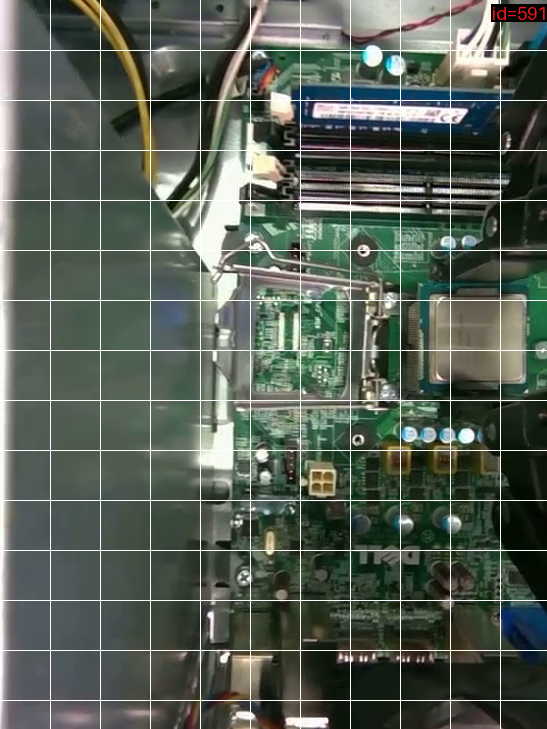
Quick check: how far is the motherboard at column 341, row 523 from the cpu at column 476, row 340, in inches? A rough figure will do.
3
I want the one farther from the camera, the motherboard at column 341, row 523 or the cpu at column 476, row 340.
motherboard
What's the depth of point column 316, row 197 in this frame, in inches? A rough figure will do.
7
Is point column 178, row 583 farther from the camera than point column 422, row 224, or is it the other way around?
point column 422, row 224
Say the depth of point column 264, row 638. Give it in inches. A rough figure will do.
6
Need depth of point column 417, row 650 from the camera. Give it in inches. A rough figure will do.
7
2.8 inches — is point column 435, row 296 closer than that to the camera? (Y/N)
N.
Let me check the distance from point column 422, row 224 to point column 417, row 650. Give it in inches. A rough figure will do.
7
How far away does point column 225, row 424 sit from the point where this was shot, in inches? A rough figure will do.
7
